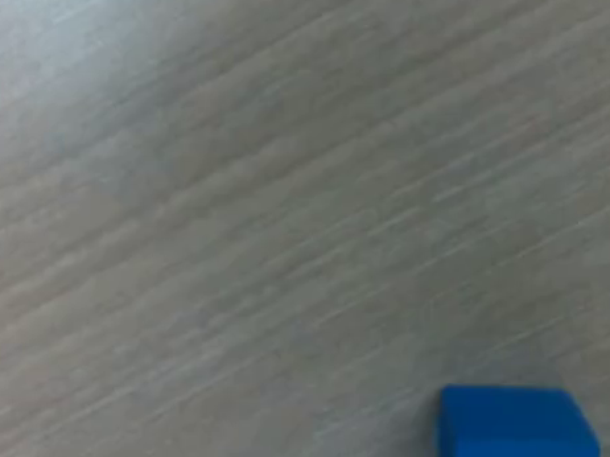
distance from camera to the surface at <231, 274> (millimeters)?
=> It's roughly 169 millimeters from the lens.
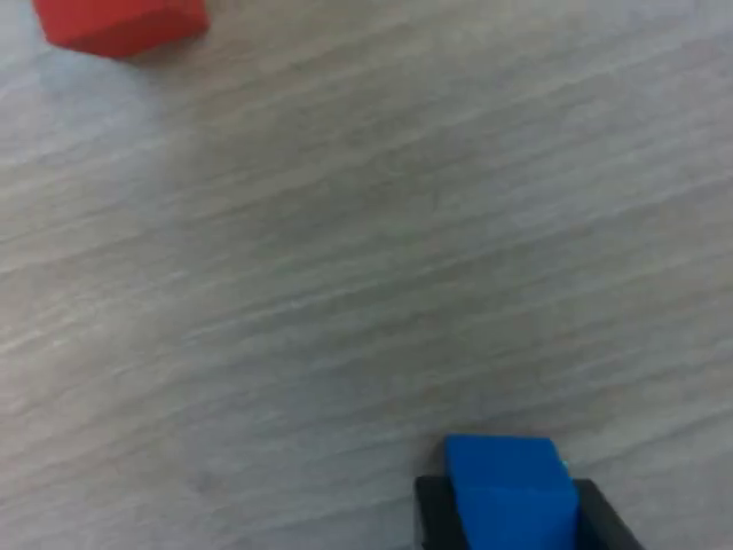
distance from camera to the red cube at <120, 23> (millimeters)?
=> It's roughly 132 millimeters from the lens.
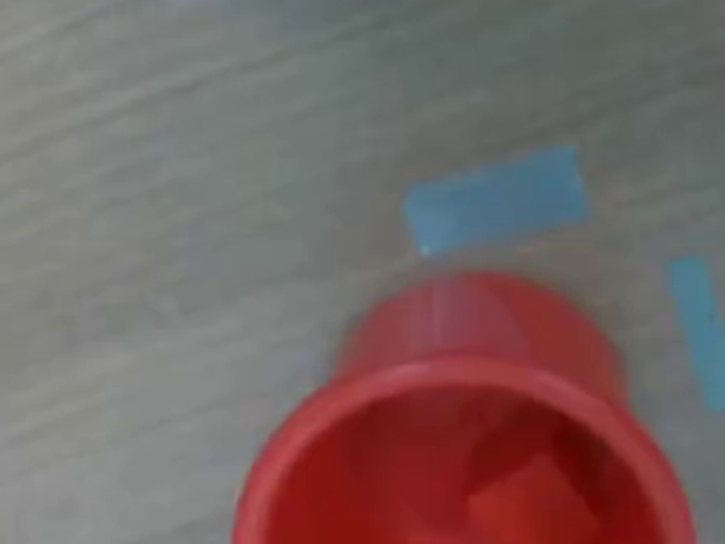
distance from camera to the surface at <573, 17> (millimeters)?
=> It's roughly 288 millimeters from the lens.
